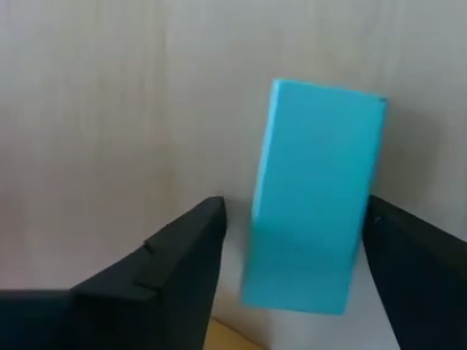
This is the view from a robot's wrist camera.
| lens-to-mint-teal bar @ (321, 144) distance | 9 centimetres |
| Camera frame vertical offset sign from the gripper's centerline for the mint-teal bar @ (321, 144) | up |
